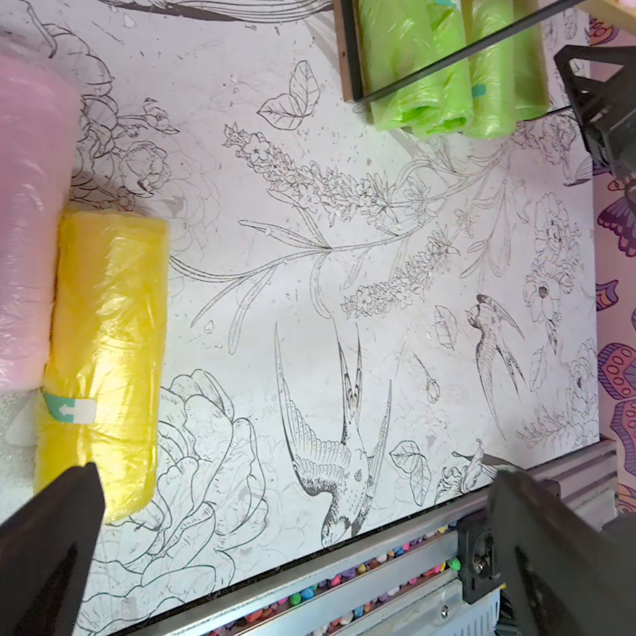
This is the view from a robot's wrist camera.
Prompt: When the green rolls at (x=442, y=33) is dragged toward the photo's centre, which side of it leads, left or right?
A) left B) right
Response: A

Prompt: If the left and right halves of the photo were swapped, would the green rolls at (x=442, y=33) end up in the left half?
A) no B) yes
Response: B

